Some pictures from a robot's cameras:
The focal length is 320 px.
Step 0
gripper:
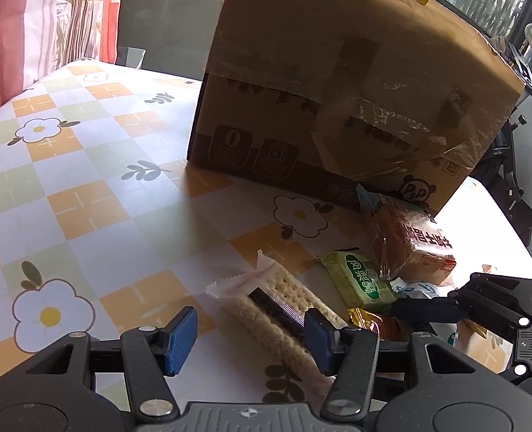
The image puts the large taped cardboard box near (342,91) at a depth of 25 centimetres.
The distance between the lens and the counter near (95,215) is 22 centimetres.
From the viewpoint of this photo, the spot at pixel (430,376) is 6 centimetres away.
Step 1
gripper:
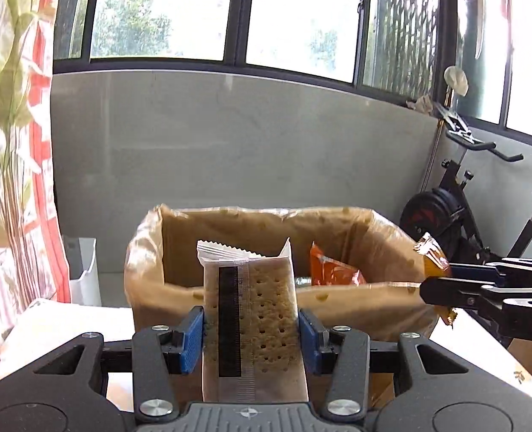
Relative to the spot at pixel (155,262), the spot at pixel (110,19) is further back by 90 centimetres.
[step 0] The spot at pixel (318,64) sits 24 centimetres from the camera.
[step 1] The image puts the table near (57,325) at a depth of 43 centimetres.
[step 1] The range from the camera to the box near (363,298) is 24 centimetres.
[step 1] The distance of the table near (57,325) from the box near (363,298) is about 49 centimetres.
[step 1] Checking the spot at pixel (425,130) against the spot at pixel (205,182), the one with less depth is the spot at pixel (205,182).
